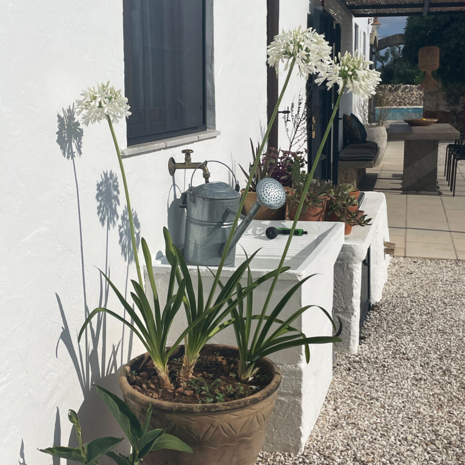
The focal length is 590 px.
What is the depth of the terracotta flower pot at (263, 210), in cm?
324.6
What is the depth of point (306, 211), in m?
3.178
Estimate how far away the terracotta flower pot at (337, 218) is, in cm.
326.2
